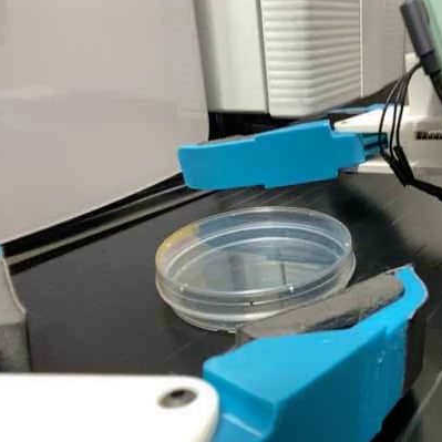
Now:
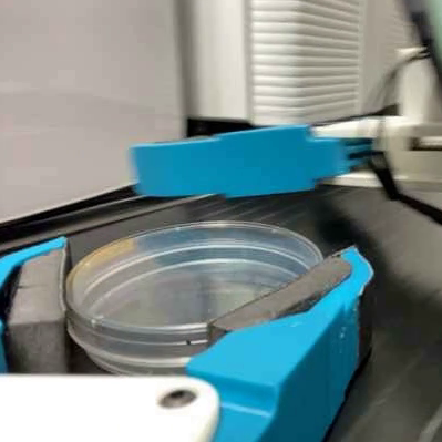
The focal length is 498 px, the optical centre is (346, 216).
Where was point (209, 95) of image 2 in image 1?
[228, 90]
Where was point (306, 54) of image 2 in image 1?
[314, 48]
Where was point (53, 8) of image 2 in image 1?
[96, 27]
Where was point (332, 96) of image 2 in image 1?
[339, 83]
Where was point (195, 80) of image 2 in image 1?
[215, 77]
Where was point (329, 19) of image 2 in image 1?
[333, 12]
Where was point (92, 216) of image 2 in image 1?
[142, 208]
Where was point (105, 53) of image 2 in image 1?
[140, 62]
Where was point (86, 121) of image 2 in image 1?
[129, 124]
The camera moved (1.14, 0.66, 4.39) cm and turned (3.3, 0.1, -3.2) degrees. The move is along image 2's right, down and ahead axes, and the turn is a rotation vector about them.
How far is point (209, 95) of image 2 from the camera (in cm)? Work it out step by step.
In image 1: (228, 90)
Lens distortion: small
Without the rotation = (228, 90) rotated by (-3.3, -0.1, 3.2) degrees = (235, 114)
Shift in x = 235 - 209 = 26 px
Pixels from centre = 235 - 346 = -111 px
Depth = (focal length * move right - pixels from centre * move ahead) / shift = (498 * 1.14 - (-111) * 4.39) / 26 = (567.72 - (-487.29)) / 26 = 1055.01 / 26 = 40.6 cm
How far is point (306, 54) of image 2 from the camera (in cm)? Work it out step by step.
In image 1: (314, 48)
Lens distortion: small
Without the rotation = (314, 48) rotated by (-3.3, -0.1, 3.2) degrees = (322, 78)
Shift in y = 78 - 54 = 24 px
Pixels from centre = 78 - 216 = -138 px
Depth = (focal length * move down - pixels from centre * move ahead) / shift = (498 * 0.66 - (-138) * 4.39) / 24 = (328.68 - (-605.82)) / 24 = 934.5 / 24 = 38.9 cm
